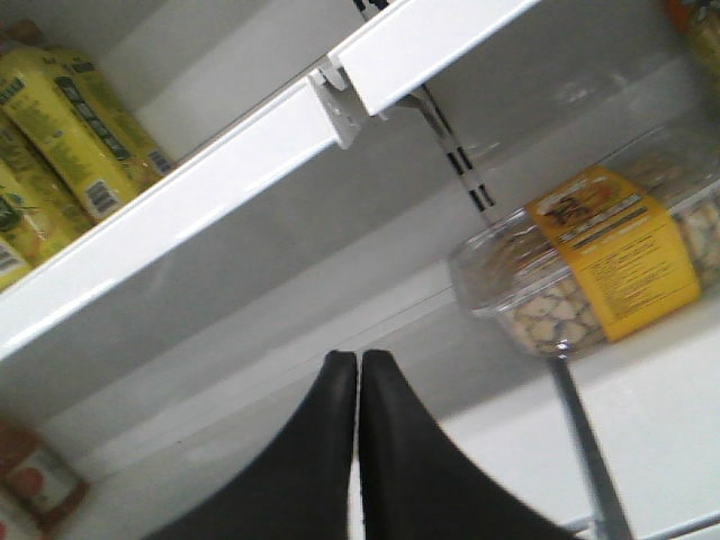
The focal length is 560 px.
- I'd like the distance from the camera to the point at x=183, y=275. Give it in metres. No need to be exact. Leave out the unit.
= 0.70
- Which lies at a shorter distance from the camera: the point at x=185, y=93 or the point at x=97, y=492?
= point at x=185, y=93
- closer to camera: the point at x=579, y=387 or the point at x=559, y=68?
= point at x=579, y=387
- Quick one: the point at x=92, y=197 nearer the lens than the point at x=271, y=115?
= nope
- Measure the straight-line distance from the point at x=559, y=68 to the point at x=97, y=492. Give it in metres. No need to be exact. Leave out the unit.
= 0.85
